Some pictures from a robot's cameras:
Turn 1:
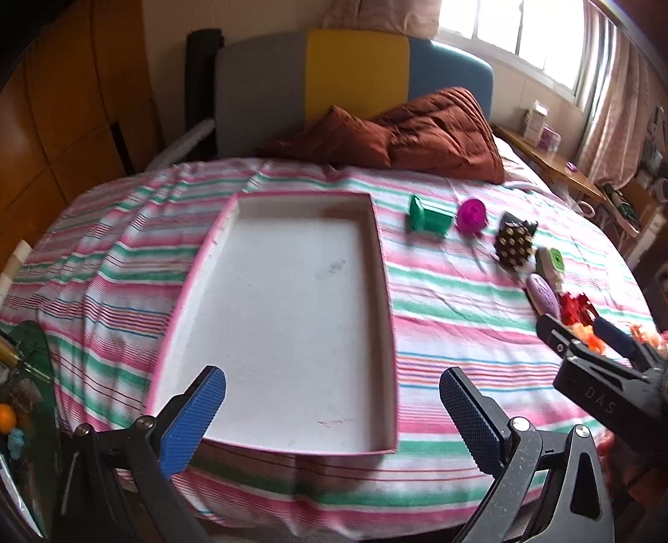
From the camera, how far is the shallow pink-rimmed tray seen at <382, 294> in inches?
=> 9.2
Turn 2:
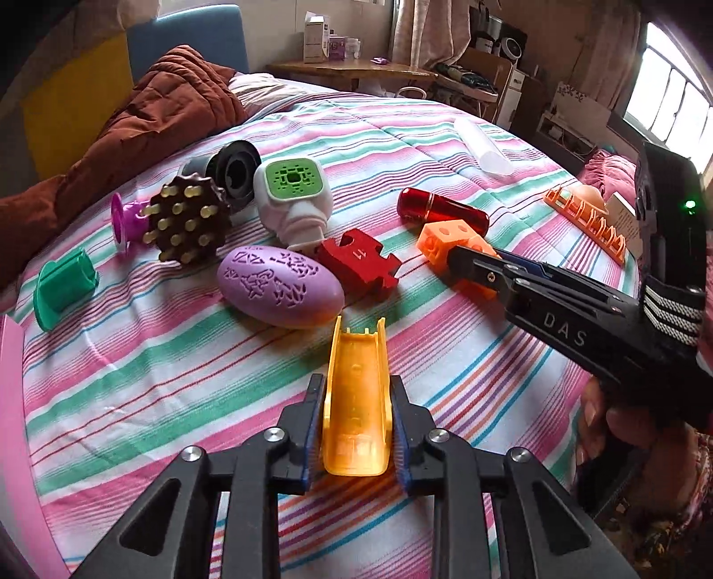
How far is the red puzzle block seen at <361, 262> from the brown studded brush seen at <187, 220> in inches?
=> 4.5
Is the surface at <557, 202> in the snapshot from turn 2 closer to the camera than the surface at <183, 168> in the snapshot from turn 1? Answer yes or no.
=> Yes.
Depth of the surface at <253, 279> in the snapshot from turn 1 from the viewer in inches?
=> 10.5
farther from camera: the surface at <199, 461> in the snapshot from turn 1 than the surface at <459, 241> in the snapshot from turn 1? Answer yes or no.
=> No.
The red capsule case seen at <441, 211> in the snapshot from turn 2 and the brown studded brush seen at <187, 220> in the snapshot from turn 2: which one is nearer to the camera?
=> brown studded brush
